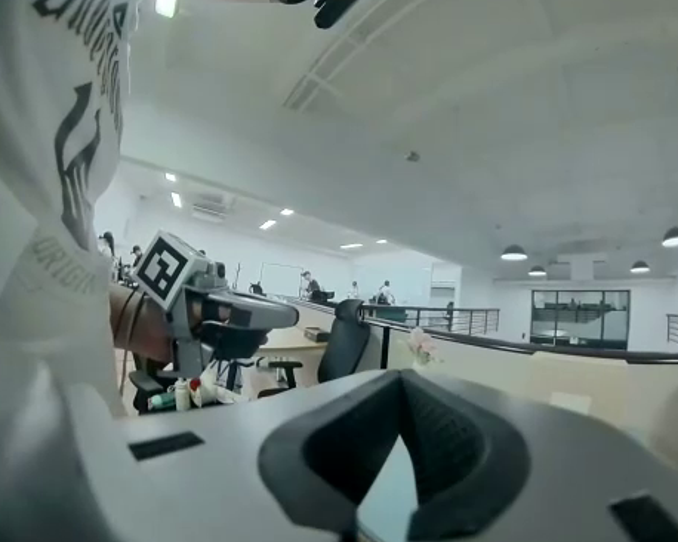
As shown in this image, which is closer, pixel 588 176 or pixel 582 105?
pixel 582 105

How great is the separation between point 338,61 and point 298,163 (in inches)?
51.59

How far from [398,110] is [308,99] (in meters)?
1.165

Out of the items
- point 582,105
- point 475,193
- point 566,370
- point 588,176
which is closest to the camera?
point 566,370

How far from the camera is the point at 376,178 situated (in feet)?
11.000

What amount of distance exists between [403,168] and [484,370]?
356.9 cm

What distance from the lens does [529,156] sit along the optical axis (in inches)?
92.22

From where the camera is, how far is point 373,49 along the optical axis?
5.496 feet

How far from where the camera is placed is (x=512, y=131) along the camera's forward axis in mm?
2075

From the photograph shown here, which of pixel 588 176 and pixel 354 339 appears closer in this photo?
pixel 354 339

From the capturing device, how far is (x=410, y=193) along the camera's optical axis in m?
3.712

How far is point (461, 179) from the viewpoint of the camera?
11.557 ft

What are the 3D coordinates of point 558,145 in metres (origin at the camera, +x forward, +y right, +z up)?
(1.892, 3.075, 1.854)

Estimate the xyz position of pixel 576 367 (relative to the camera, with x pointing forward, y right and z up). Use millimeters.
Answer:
(315, 543, -256)

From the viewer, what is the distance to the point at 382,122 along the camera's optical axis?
2716 mm

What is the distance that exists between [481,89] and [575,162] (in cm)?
215.7

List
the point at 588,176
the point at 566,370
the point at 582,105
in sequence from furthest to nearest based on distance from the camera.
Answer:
the point at 588,176 > the point at 582,105 > the point at 566,370

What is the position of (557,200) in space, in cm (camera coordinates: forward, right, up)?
(292.2, 429.4, 141.4)

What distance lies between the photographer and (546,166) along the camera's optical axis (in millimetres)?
2351

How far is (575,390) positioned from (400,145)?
3672mm

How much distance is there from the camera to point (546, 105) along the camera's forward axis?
1470 millimetres

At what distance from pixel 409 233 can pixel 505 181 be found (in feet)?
6.931
